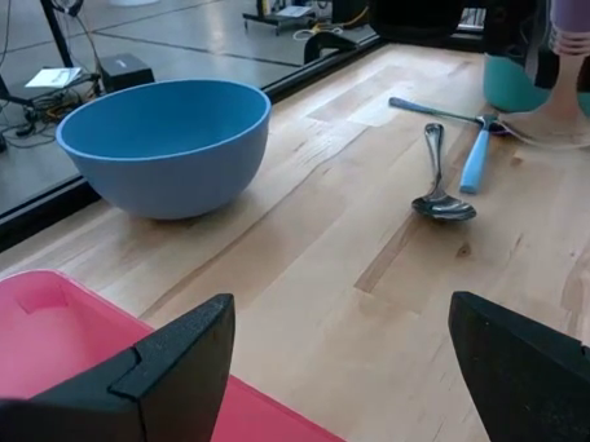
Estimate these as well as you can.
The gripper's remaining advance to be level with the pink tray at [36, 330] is 65 millimetres.
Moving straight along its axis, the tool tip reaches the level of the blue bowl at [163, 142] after 278 millimetres.
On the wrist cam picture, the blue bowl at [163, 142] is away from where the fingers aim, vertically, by 7 millimetres up.
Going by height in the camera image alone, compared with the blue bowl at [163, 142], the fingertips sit lower.
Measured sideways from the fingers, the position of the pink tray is 132 millimetres to the left.
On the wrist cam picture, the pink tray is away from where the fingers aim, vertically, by 48 millimetres down.
